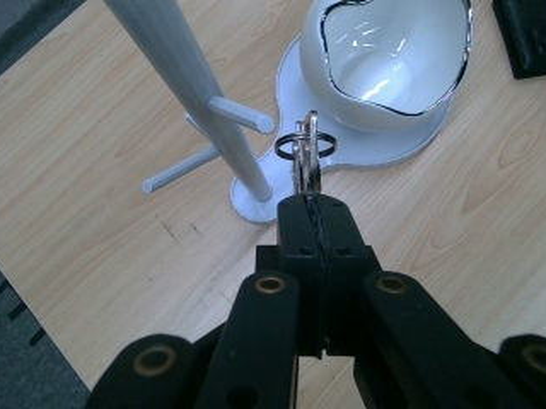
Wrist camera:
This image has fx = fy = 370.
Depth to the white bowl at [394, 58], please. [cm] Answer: 35.5
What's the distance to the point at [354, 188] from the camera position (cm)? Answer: 34.8
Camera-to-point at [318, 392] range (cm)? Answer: 31.0
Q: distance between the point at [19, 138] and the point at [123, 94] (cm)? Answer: 12.4
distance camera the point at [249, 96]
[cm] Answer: 38.1
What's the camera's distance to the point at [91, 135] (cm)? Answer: 39.0
